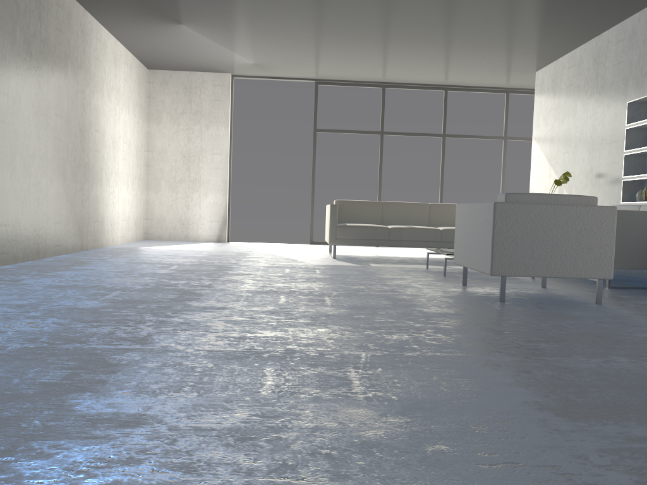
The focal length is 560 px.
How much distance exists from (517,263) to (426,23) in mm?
3471

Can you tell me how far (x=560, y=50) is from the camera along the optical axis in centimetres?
661

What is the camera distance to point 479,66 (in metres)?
7.42

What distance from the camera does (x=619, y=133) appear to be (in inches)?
219

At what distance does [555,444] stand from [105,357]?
53.4 inches

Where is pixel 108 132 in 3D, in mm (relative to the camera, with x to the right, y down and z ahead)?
(-2525, -1286, 6575)

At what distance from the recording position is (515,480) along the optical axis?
1.06 m

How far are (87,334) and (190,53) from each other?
19.4ft

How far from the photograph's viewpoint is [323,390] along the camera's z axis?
156 cm

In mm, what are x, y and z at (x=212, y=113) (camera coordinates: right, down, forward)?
(-1637, -1898, 8270)

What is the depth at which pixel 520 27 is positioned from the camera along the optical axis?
585cm

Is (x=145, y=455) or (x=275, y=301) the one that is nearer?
(x=145, y=455)

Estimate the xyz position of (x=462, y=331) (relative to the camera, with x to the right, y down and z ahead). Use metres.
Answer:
(0.60, 0.39, 2.43)

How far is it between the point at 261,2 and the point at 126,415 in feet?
16.1

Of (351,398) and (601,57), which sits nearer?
(351,398)

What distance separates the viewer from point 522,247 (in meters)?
3.31

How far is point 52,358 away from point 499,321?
1.95 meters

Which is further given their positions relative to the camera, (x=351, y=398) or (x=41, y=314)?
(x=41, y=314)

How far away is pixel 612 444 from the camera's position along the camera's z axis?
4.11ft

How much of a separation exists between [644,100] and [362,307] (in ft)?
13.3

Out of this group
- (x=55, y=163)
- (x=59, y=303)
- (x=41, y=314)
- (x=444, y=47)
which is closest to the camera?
(x=41, y=314)

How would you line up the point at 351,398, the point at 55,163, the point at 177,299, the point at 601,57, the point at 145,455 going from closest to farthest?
the point at 145,455 → the point at 351,398 → the point at 177,299 → the point at 55,163 → the point at 601,57

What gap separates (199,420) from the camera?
1306 millimetres
